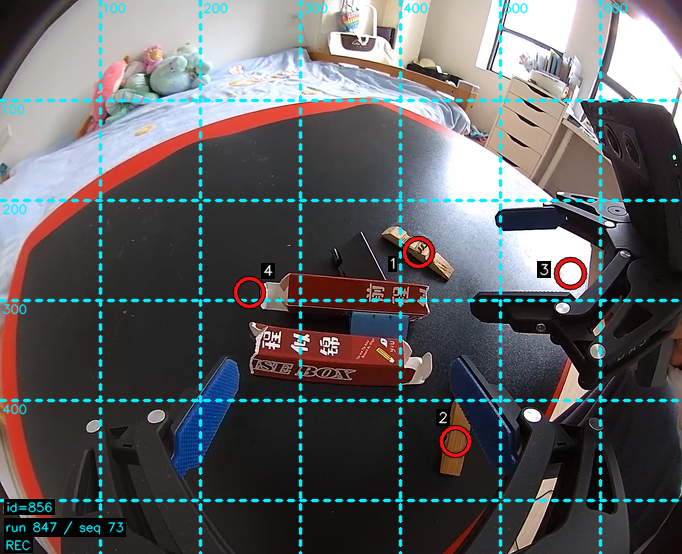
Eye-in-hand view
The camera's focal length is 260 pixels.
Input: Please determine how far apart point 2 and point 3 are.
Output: 23.1 centimeters
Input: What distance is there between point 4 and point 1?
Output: 11.7 centimeters
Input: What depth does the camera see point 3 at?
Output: 20.6 centimeters
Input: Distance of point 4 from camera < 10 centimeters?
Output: no
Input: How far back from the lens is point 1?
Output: 17.9 centimeters
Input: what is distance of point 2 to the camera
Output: 11.1 centimeters
